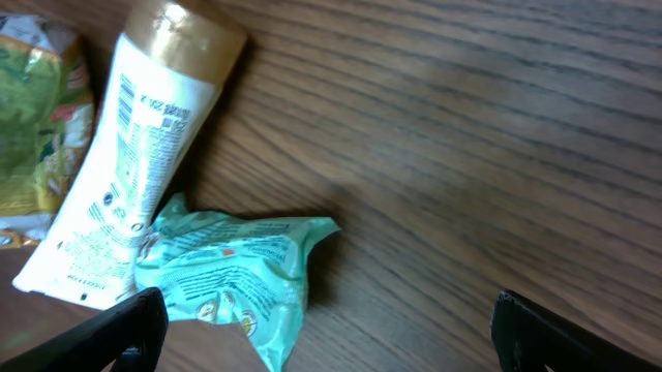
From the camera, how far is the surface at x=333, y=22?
0.157m
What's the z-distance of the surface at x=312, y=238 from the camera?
0.153m
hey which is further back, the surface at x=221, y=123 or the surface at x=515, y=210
The surface at x=221, y=123
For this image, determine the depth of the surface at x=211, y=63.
0.145m
